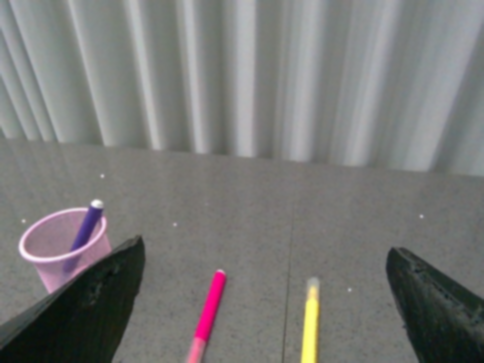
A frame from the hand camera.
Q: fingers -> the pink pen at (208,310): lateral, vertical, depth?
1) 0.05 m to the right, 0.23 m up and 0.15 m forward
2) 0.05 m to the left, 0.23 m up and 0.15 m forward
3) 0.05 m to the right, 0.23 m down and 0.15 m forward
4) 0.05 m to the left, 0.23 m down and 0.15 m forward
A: 4) 0.05 m to the left, 0.23 m down and 0.15 m forward
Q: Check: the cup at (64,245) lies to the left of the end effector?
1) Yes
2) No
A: 1) Yes
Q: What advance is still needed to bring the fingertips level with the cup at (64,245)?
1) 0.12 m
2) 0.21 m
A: 2) 0.21 m
